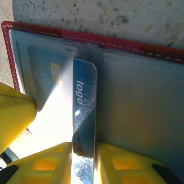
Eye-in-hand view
camera range to the dark blue credit card at (x=84, y=87) (centimeters) ... 7.1
Up/down (gripper camera) from the gripper axis to the dark blue credit card at (x=84, y=87) ... up
